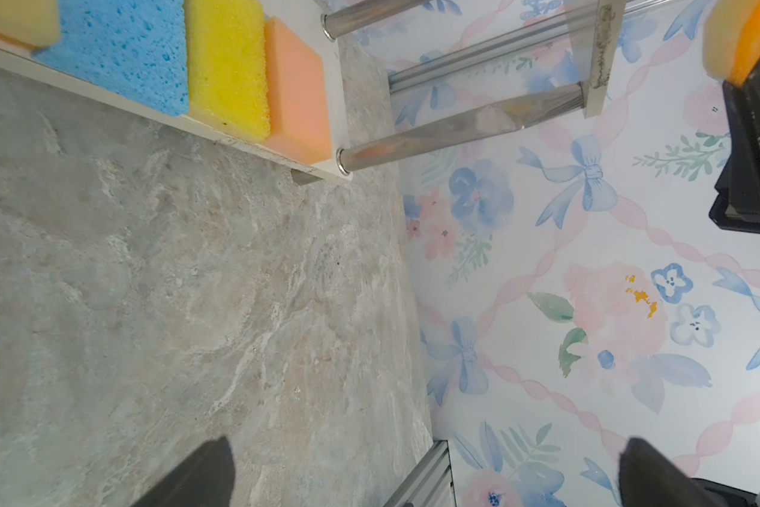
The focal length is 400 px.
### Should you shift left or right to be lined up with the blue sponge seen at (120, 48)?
left

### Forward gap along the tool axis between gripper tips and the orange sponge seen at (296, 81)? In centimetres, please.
31.4cm

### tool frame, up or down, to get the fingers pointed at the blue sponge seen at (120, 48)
up

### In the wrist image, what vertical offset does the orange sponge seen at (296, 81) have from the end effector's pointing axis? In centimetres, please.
3.8cm up

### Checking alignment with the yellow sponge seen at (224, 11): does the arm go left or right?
left

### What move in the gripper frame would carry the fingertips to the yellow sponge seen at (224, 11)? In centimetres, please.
14.6cm left; 8.9cm up; 27.8cm forward

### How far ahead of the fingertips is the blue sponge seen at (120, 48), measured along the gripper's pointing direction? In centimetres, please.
18.6cm

